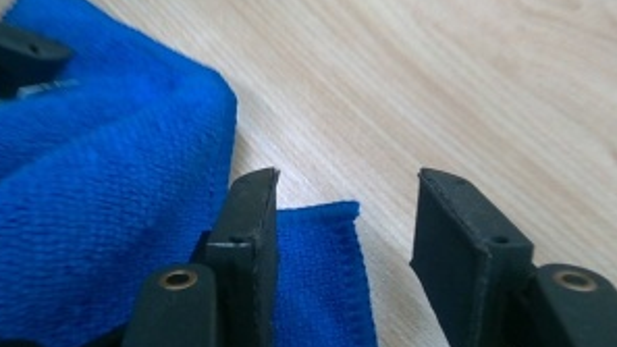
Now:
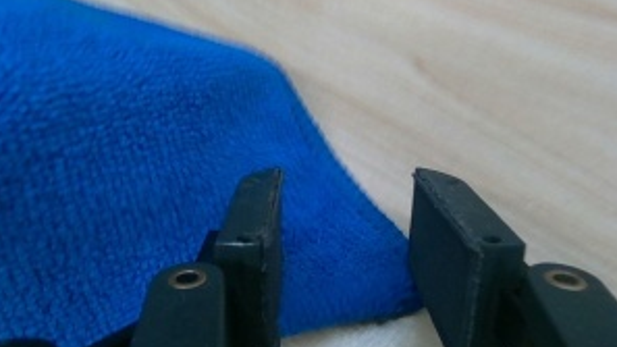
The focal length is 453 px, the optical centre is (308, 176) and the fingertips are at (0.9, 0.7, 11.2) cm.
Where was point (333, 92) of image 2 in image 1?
[532, 167]
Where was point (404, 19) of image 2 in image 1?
[602, 105]
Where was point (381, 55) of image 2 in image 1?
[579, 138]
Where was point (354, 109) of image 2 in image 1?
[551, 189]
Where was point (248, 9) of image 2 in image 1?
[444, 58]
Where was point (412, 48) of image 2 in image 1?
[610, 138]
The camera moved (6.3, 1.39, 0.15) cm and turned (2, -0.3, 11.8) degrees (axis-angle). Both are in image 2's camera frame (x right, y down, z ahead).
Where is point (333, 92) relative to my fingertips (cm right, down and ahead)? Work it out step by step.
Match in image 1: (532, 167)
Lens distortion: small
Without the rotation = (532, 167) rotated by (-2, 0.3, -11.8) degrees = (530, 137)
Shift in x = 530 - 333 = 197 px
Pixels from centre = 530 - 308 = 222 px
Depth = (focal length * move right - pixels from centre * move ahead) / shift = (453 * 6.3 - 222 * 0.15) / 197 = (2853.9 - 33.3) / 197 = 2820.6 / 197 = 14.3 cm
Right of the camera = (x - centre x) * depth / focal length = (333 - 308) * 14.3 / 453 = 0.8 cm
Down from the camera = (y - centre y) * depth / focal length = (92 - 176) * 14.3 / 453 = -2.7 cm
From the fingertips = (right, down, depth) - fingertips = (0.8, -2.7, 14.3) - (0.9, 0.7, 11.2) = (-0.1, -3.4, 3.1) cm
Between the fingers? no
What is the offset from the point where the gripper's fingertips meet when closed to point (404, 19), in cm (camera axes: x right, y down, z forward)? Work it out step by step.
Match in image 1: (602, 105)
Lens distortion: small
Without the rotation = (602, 105) rotated by (-2, 0.3, -11.8) degrees = (584, 62)
Shift in x = 584 - 404 = 180 px
Pixels from centre = 584 - 308 = 276 px
Depth = (focal length * move right - pixels from centre * move ahead) / shift = (453 * 6.3 - 276 * 0.15) / 180 = (2853.9 - 41.4) / 180 = 2812.5 / 180 = 15.6 cm
Right of the camera = (x - centre x) * depth / focal length = (404 - 308) * 15.6 / 453 = 3.3 cm
Down from the camera = (y - centre y) * depth / focal length = (19 - 176) * 15.6 / 453 = -5.4 cm
From the fingertips = (right, down, depth) - fingertips = (3.3, -5.4, 15.6) - (0.9, 0.7, 11.2) = (2.4, -6.1, 4.4) cm
Between the fingers? no
